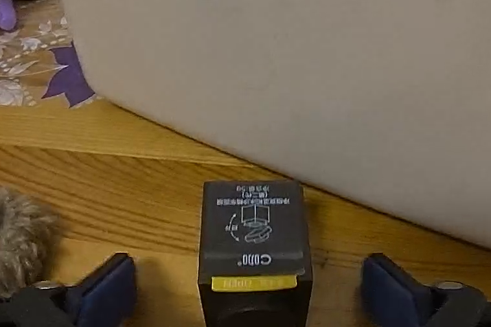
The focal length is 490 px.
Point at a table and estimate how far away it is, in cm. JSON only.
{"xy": [142, 176], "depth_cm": 20.3}
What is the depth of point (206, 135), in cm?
20.2
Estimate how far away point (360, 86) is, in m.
0.141
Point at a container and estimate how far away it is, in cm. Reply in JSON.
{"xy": [388, 59], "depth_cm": 12.8}
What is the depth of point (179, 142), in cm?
21.9
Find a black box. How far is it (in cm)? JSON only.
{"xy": [254, 270], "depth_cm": 13.0}
